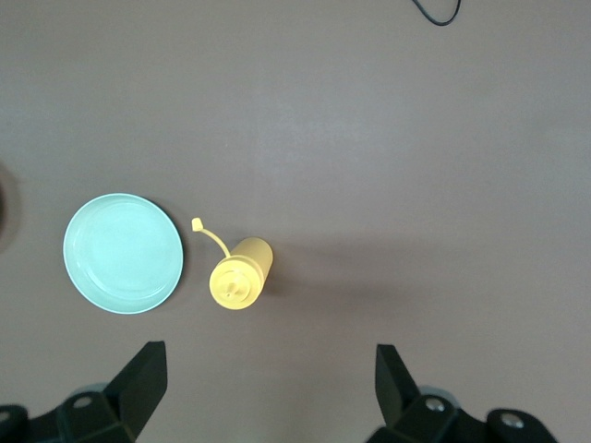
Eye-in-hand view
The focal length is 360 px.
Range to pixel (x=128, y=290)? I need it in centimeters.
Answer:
Maybe 59.7cm.
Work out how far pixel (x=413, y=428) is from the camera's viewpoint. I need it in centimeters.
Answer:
9.4cm.
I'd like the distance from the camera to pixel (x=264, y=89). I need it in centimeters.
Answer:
It's about 55.4cm away.
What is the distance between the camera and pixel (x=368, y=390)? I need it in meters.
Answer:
0.604m from the camera.
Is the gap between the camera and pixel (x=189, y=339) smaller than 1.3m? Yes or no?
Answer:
yes
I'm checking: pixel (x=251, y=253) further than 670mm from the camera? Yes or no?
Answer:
no
